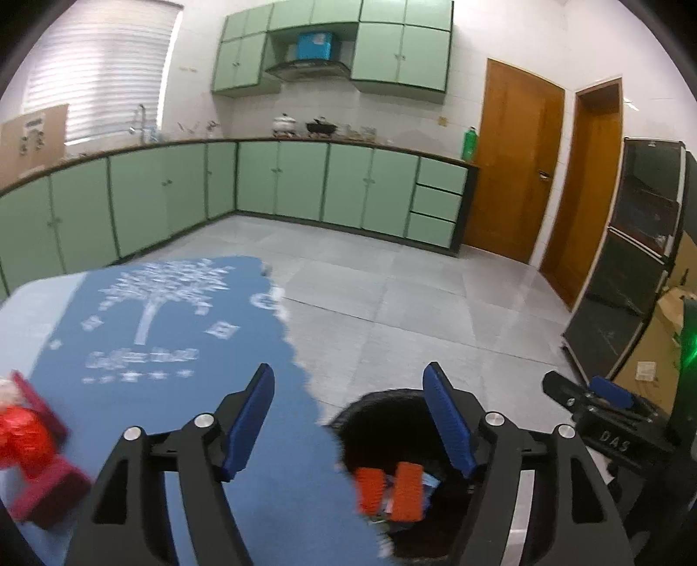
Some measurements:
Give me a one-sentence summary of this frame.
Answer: A wide-angle view of a kitchen with green cabinets and a tiled floor, with a blue-covered table, a black bin and dark gripper fingers with blue pads in the foreground.
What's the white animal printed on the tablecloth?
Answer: The large white print on the cloth is a tree, not an animal.
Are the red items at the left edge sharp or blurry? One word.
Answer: Blurry
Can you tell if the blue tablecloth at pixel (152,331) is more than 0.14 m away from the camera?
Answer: Yes
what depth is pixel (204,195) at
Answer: Roughly 1.87 m
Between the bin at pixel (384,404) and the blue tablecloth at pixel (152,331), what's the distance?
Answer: Roughly 0.38 m
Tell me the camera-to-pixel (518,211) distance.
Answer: Roughly 2.13 m
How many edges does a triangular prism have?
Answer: A triangular prism has nine edges.
